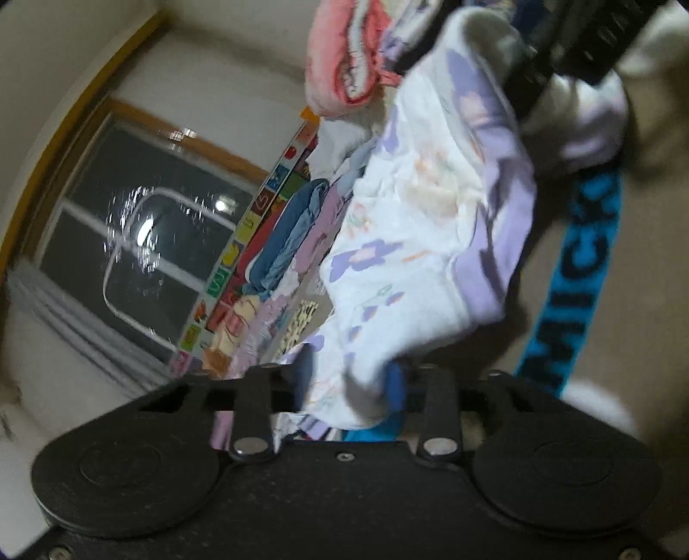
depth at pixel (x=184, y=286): 65.4 inches
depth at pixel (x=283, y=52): 64.6 inches
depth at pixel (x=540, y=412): 2.7 inches
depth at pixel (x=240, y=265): 65.8 inches
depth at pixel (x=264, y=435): 2.5 inches
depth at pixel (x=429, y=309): 4.5 inches
